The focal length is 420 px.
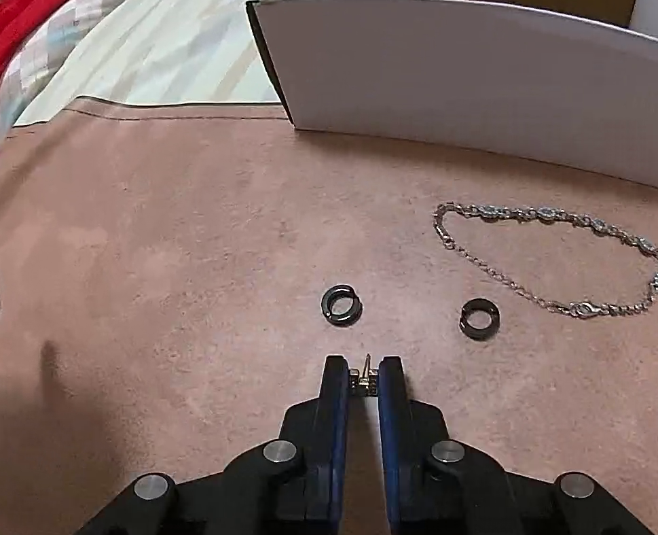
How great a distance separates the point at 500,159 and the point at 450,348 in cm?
8.4

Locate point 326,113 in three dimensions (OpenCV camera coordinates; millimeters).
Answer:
(-2, -67, 174)

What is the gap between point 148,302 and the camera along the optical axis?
162 millimetres

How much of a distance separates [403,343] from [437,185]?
6.6cm

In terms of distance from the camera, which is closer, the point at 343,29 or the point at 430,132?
the point at 343,29

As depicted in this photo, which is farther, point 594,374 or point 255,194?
point 255,194

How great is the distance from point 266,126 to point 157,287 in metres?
0.093

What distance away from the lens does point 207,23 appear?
25.6 centimetres

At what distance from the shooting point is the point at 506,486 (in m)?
0.062

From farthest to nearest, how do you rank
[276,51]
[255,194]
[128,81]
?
1. [128,81]
2. [255,194]
3. [276,51]

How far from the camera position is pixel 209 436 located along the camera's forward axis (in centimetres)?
13.2

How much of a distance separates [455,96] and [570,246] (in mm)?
71

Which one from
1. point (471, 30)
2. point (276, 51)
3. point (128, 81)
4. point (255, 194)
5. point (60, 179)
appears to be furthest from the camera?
point (128, 81)

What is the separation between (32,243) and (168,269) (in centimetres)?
10.8

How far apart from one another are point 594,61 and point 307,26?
101 mm

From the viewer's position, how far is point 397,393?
9.9cm

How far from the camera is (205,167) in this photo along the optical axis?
0.191m

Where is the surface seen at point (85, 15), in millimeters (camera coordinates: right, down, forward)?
(-258, -256, 321)

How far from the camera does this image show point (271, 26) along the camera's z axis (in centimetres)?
13.7

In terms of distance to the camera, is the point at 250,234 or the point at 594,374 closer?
the point at 594,374

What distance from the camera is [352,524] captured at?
110mm

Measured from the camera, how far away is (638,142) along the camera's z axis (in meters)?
0.125

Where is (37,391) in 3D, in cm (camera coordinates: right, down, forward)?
(-13.6, 5.7, 15.3)
